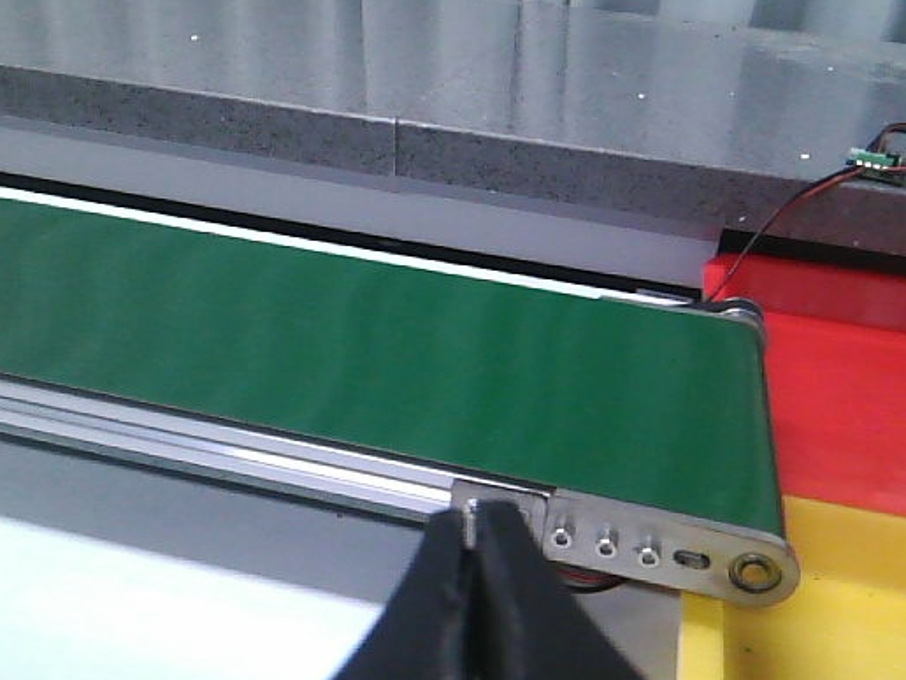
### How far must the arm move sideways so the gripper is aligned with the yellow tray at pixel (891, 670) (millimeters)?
152 mm to the right

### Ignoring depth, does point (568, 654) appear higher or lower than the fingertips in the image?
lower

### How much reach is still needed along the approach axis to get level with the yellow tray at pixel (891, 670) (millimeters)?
161 mm

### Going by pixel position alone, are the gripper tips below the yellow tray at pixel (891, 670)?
no

